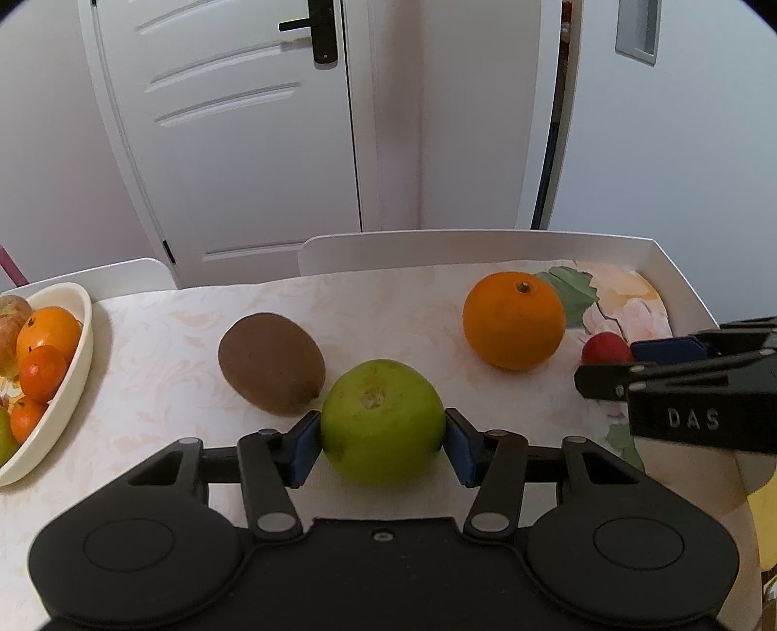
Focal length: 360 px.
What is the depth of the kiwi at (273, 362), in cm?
18.6
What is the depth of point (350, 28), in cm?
69.6
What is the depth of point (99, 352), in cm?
21.8
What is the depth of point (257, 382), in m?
0.168
